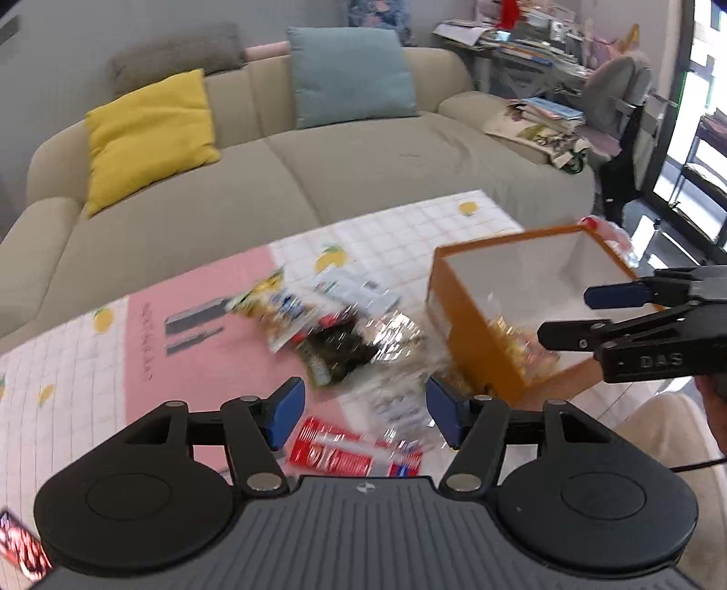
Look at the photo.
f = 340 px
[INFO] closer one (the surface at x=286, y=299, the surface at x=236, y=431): surface at x=236, y=431
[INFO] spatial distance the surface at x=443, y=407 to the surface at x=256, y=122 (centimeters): 125
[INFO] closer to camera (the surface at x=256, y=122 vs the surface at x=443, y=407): surface at x=443, y=407
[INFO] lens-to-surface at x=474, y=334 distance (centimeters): 36
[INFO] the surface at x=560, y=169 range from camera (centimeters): 93
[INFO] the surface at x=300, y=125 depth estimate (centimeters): 105
